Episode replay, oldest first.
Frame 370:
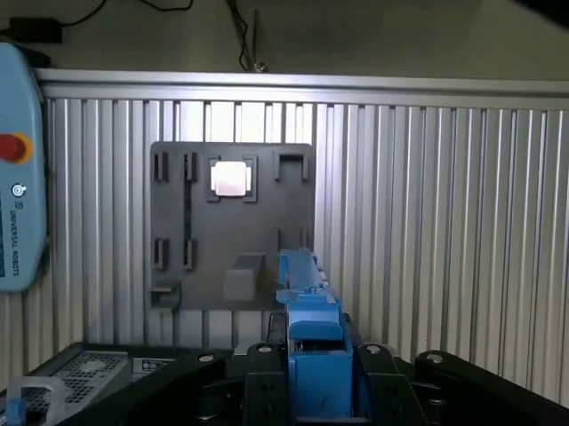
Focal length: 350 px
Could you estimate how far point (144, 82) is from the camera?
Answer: about 17.6 inches
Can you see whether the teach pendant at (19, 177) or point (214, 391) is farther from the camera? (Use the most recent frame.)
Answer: the teach pendant at (19, 177)
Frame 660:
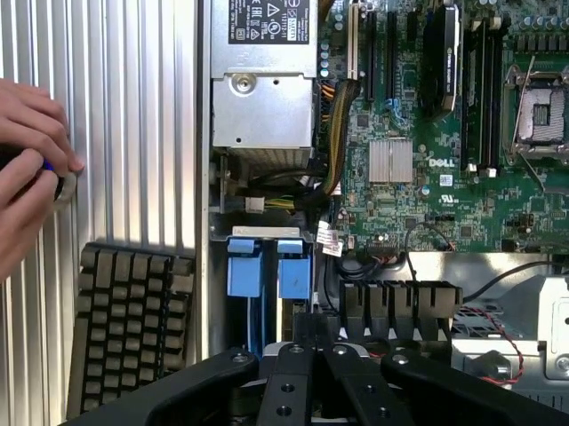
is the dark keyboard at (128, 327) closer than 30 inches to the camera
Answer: yes
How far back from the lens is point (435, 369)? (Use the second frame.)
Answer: about 3.7 inches
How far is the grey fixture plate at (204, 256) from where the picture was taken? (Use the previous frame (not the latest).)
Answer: about 17.8 inches
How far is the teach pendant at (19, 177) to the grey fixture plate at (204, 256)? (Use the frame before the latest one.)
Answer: about 9.4 inches
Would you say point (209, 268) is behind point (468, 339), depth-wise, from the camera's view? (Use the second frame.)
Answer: no
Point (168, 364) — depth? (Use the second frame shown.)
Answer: about 14.5 inches
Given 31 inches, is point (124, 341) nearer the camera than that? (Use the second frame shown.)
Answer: yes
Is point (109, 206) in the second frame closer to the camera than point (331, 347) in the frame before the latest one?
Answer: no
